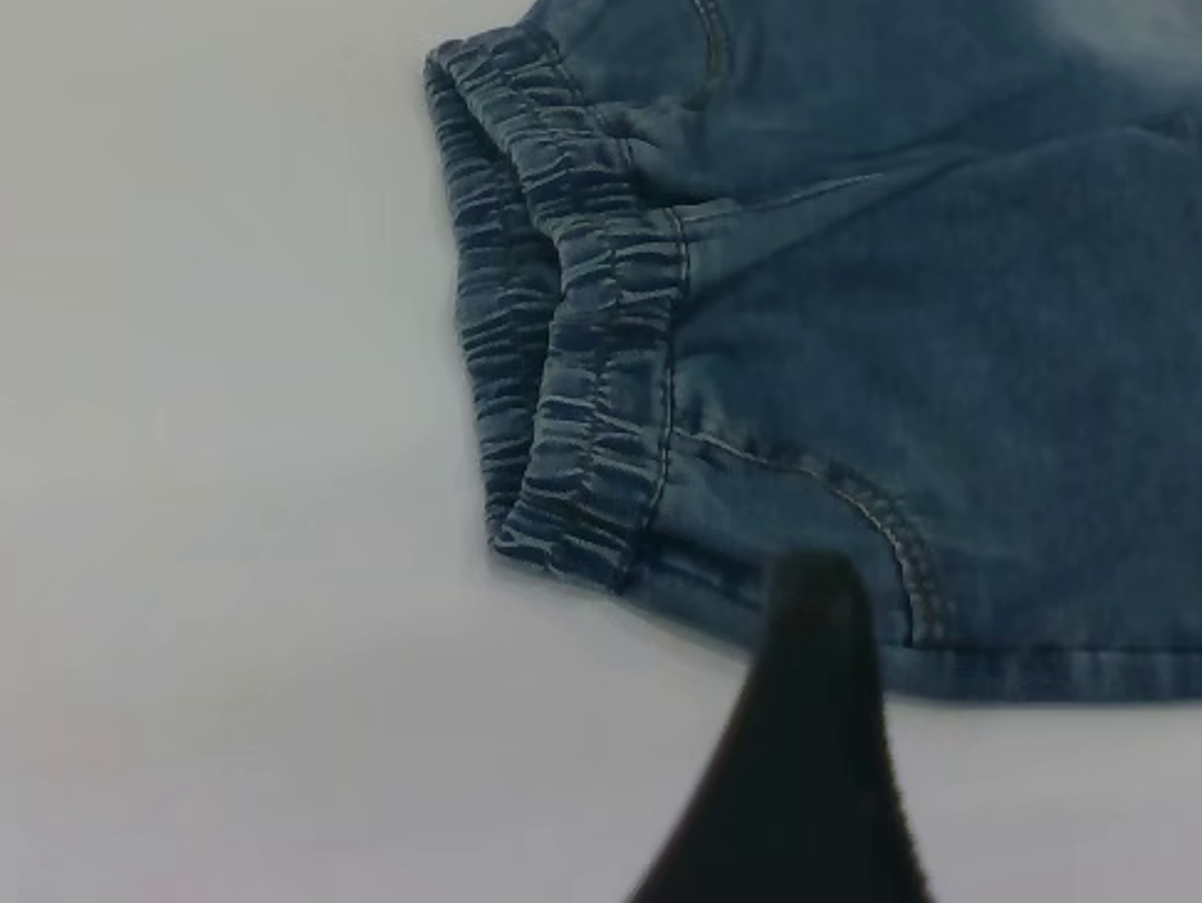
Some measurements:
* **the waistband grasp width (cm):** 7.6
